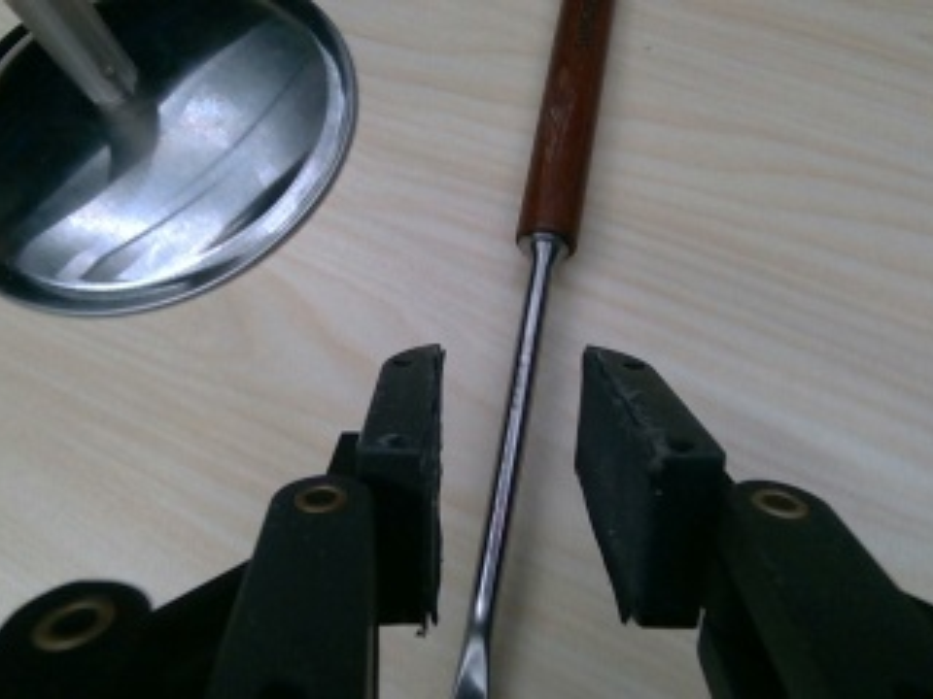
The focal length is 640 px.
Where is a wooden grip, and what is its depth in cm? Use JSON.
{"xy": [558, 173], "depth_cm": 17.9}
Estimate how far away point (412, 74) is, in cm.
21.7
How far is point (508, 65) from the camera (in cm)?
21.5
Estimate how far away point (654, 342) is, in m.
0.176
